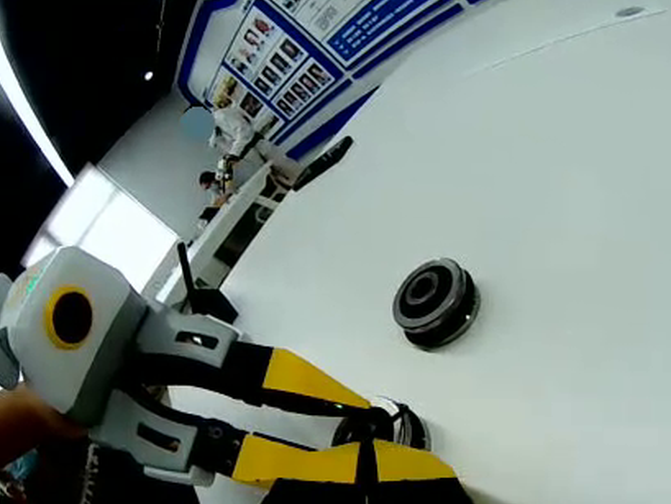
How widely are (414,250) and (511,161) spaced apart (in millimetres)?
93

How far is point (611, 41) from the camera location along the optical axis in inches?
8.11

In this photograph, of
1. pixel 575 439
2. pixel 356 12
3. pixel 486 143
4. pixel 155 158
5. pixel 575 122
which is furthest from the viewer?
pixel 155 158

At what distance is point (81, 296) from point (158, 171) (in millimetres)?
4393

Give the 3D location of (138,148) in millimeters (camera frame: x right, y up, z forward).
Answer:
(-2502, 1339, 3757)

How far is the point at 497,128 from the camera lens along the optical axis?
25.8 centimetres

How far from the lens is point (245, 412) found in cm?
25.8

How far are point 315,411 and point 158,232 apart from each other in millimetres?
4244

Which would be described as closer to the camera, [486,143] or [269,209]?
[486,143]

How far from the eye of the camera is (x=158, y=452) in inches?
4.63

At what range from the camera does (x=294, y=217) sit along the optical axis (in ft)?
1.83

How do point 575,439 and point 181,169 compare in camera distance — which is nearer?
point 575,439

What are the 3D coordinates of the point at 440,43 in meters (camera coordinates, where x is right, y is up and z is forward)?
(0.269, 0.577, 0.795)

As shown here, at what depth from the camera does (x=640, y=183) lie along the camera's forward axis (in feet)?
0.38

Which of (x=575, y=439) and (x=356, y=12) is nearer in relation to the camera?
(x=575, y=439)

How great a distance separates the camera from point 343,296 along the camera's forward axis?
263 mm

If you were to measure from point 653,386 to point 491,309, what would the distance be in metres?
0.09

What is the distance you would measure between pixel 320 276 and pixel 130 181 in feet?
14.12

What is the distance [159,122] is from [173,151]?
48.7 centimetres

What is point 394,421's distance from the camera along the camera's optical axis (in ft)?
0.40

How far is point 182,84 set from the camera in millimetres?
3774

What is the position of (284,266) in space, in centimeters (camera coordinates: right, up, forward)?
(-6.3, -1.8, 42.8)

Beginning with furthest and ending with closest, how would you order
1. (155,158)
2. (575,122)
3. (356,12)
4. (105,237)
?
(155,158), (105,237), (356,12), (575,122)
